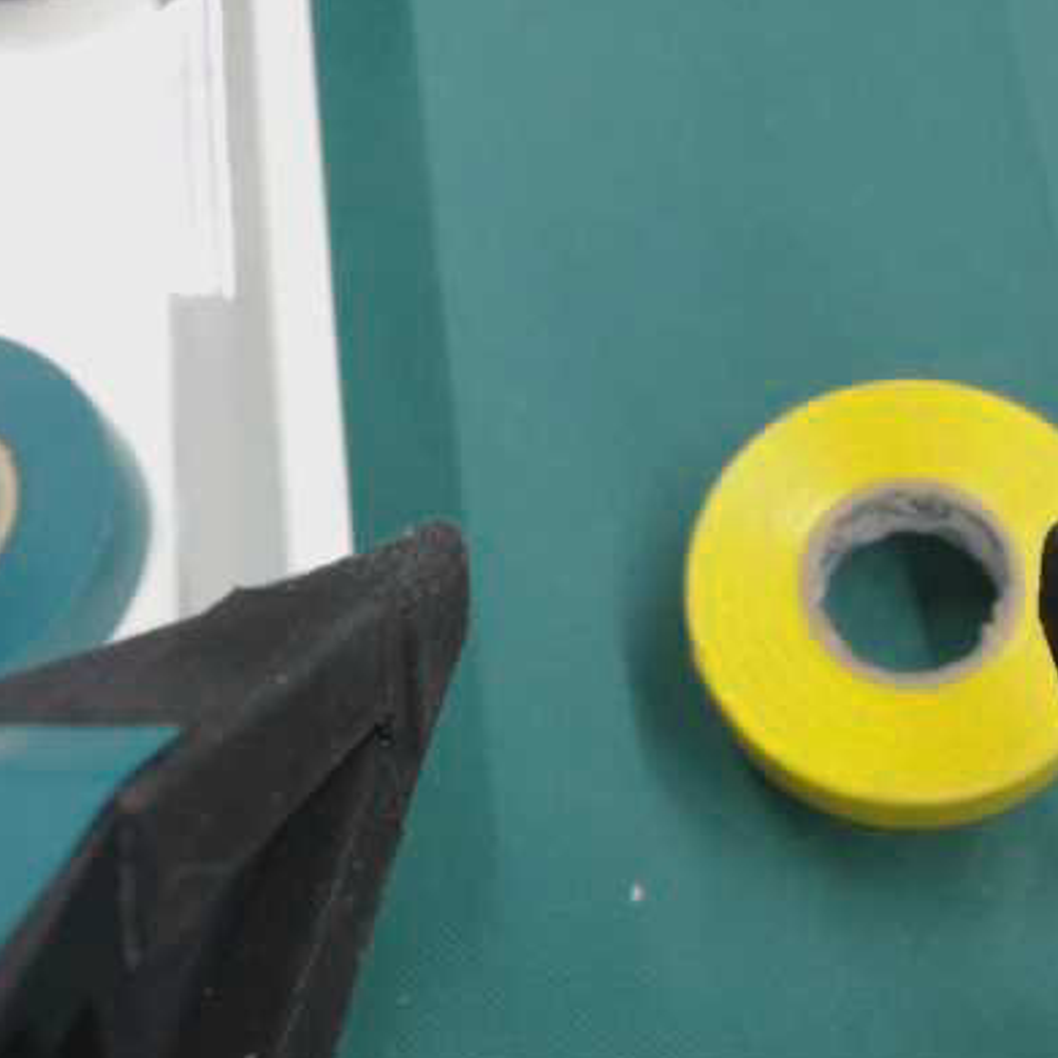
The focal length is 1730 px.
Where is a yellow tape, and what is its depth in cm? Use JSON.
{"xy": [942, 747], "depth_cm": 27.2}
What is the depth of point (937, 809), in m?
0.272
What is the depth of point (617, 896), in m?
0.285
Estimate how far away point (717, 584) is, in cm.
28.5
